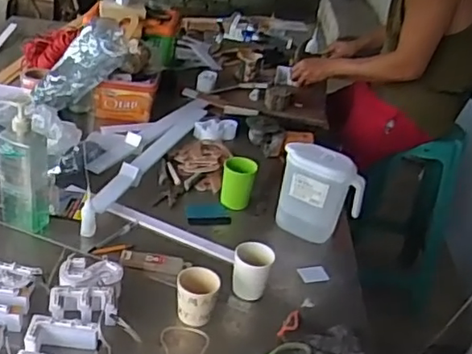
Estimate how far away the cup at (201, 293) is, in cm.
102.8
